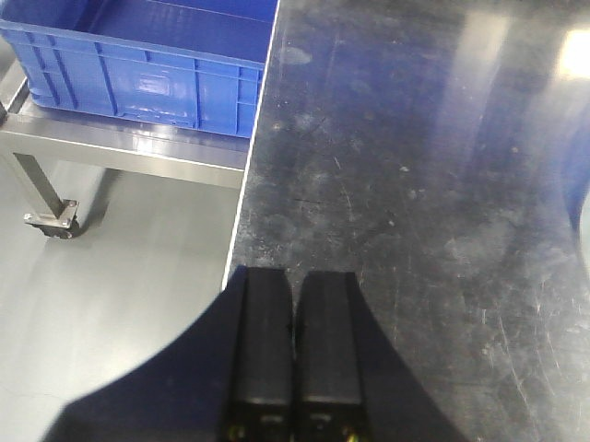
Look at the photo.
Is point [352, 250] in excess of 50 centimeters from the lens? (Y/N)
N
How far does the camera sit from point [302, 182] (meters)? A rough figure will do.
0.26 meters
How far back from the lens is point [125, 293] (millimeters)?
1034 millimeters
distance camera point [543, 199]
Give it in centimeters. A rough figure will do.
28 centimeters
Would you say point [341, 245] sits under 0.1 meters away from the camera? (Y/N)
N
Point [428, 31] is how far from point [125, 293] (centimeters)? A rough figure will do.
89 centimeters
